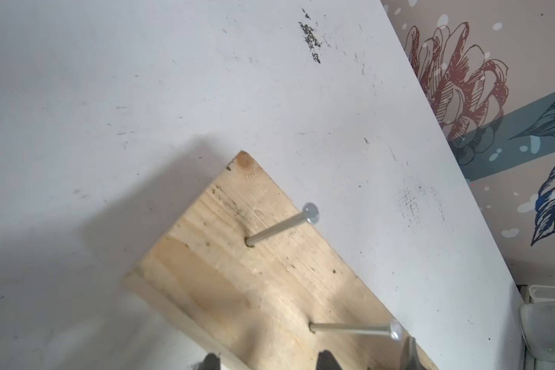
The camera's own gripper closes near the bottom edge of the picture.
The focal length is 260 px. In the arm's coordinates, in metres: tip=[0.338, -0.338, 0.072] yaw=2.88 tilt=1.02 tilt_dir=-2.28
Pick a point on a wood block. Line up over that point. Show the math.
Wood block: pixel (242, 297)
Spot straight below the gripper: (243, 360)
Error right in the image ≈ -0.002 m
Error up in the image ≈ 0.023 m
Image right, in the arm's axes = (cos(yaw), sin(yaw)) = (cos(2.88), sin(2.88)) = (-0.966, 0.259)
Image up, in the arm's axes = (-sin(yaw), cos(yaw)) = (-0.259, -0.966)
Move = error right · image right + error up · image up = -0.002 · (-0.966, 0.259) + 0.023 · (-0.259, -0.966) = (-0.004, -0.023) m
Goal = tip + move = (0.338, -0.338) + (-0.004, -0.023) = (0.334, -0.361) m
Length of the move = √((-0.004)² + (-0.023)²) = 0.023 m
Already lined up (within 0.02 m)? 0.023 ≥ 0.02, so no
